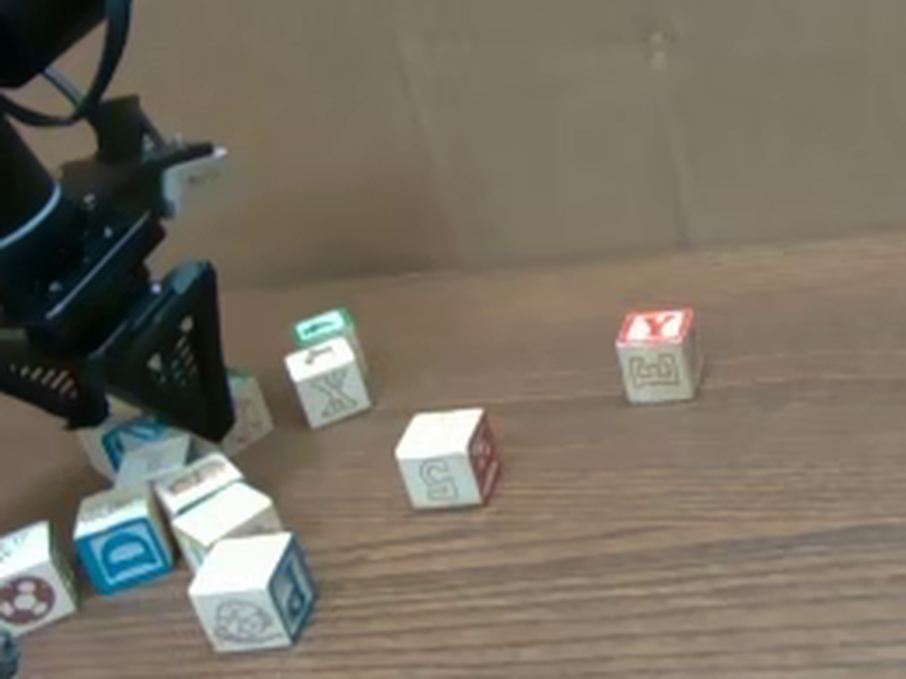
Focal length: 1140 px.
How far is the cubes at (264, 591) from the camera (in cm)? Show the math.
Real size ≈ 4.1 cm
Edges: (194, 602), (312, 585)
Size in pixels = sqrt((312 - 194)^2 + (602 - 585)^2) = 119 px
Depth = focal length * real size / size in pixels = 1140 * 4.1 / 119 = 39.3 cm
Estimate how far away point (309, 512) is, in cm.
48.2
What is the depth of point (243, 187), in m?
0.73
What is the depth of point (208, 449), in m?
0.51
